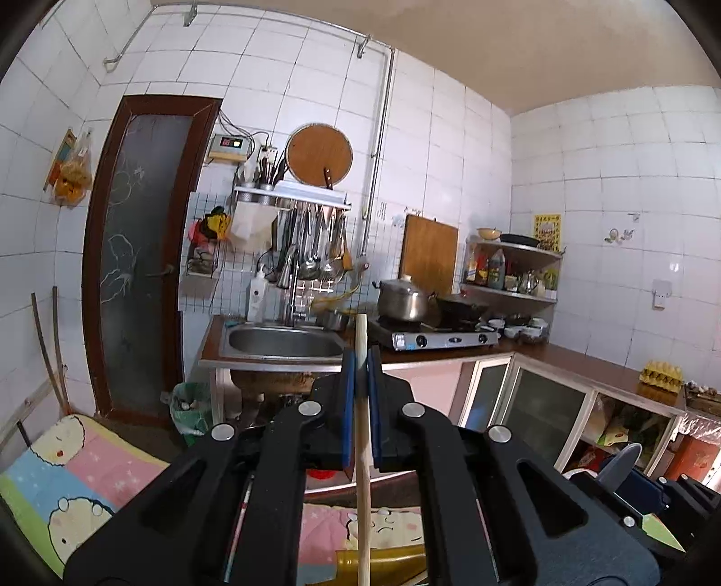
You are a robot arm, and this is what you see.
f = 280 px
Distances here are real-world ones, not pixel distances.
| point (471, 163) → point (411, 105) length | 0.63 meters. |
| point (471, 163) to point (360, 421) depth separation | 1.73 meters. |
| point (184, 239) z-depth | 1.15 meters. |
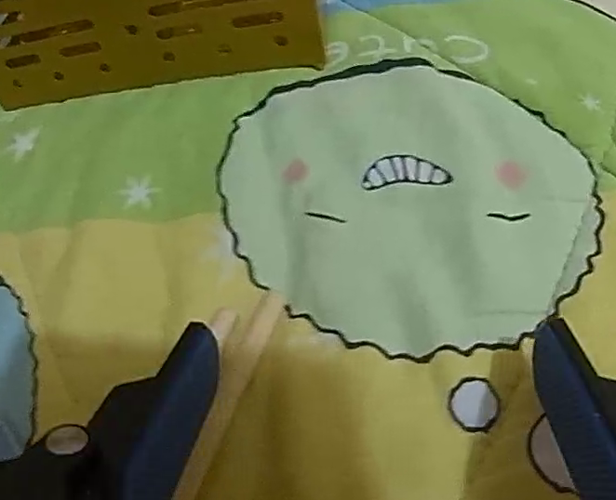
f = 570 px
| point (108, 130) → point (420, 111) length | 0.11 meters. |
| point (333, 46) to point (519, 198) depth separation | 0.06 meters. |
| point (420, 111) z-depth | 0.18 meters. |
